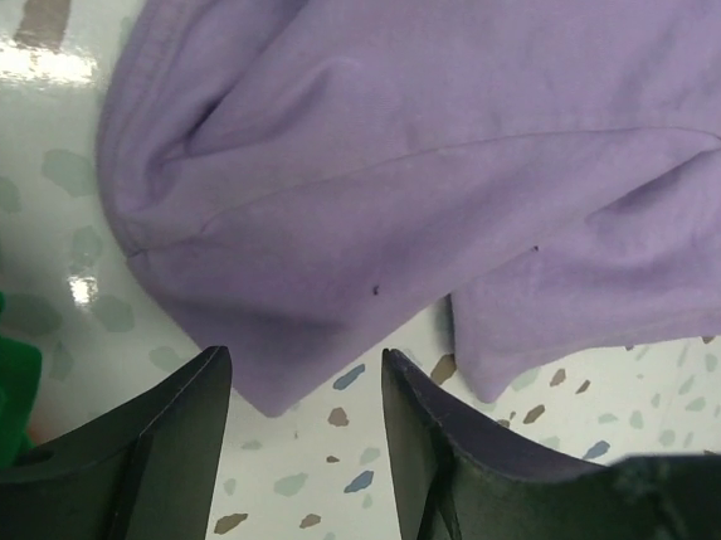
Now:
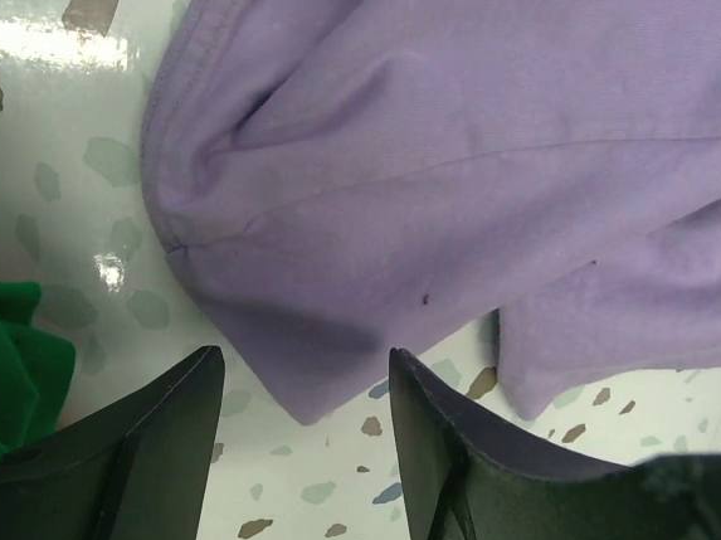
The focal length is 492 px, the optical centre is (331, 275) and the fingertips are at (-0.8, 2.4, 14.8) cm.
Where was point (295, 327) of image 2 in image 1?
[255, 323]
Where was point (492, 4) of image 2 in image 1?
[419, 12]
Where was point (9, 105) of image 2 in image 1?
out of view
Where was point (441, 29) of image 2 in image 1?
[374, 37]
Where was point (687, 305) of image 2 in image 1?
[625, 285]
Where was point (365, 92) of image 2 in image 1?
[307, 97]
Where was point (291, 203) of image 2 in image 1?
[243, 204]
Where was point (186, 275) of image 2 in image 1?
[148, 277]
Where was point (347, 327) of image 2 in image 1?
[305, 321]
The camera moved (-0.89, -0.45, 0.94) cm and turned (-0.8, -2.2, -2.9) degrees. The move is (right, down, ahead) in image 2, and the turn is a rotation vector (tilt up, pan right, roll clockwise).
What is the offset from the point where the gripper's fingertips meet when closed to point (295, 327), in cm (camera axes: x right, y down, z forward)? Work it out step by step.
Same point in image 1: (255, 323)
Lens distortion: small
With the camera's turn undone = (255, 323) rotated by (0.8, 2.2, 2.9) degrees = (272, 312)
Parallax in x = 272 - 295 = -23 px
Pixels from centre = 272 - 331 = -59 px
Depth = (focal length * move right - pixels from centre * move ahead) / parallax = (492 * (-0.89) - (-59) * 0.94) / (-23) = (-437.88 - (-55.46)) / (-23) = -382.42 / (-23) = 16.6 cm
Right of the camera = (x - centre x) * depth / focal length = (295 - 331) * 16.6 / 492 = -1.2 cm
Down from the camera = (y - centre y) * depth / focal length = (327 - 275) * 16.6 / 492 = 1.8 cm
From the fingertips = (right, down, depth) - fingertips = (-1.2, 1.8, 16.6) - (-0.8, 2.4, 14.8) = (-0.4, -0.6, 1.8) cm
Between the fingers? no
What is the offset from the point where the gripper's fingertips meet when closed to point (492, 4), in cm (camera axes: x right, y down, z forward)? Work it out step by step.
Same point in image 1: (419, 12)
Lens distortion: small
With the camera's turn undone = (419, 12) rotated by (0.8, 2.2, 2.9) degrees = (453, 6)
Parallax in x = 453 - 492 = -39 px
Pixels from centre = 453 - 331 = 122 px
Depth = (focal length * move right - pixels from centre * move ahead) / parallax = (492 * (-0.89) - 122 * 0.94) / (-39) = (-437.88 - 114.68) / (-39) = -552.56 / (-39) = 14.2 cm
Right of the camera = (x - centre x) * depth / focal length = (492 - 331) * 14.2 / 492 = 4.6 cm
Down from the camera = (y - centre y) * depth / focal length = (4 - 275) * 14.2 / 492 = -7.8 cm
From the fingertips = (right, down, depth) - fingertips = (4.6, -7.8, 14.2) - (-0.8, 2.4, 14.8) = (5.4, -10.2, -0.6) cm
Between the fingers? no
